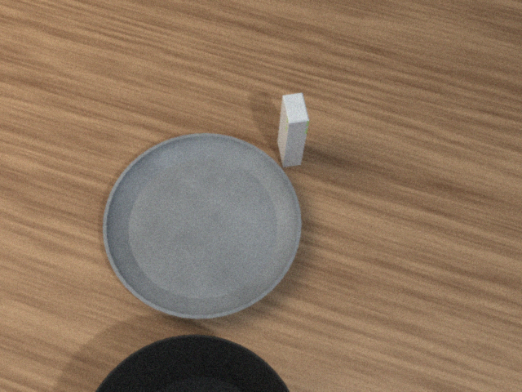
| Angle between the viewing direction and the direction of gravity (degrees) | 24 |
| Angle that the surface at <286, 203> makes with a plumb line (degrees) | 54 |
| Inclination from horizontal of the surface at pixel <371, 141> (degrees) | 0 |
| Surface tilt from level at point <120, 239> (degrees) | 33 |
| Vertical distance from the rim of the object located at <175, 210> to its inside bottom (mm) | 11 |
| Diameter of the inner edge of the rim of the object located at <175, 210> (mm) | 137 |
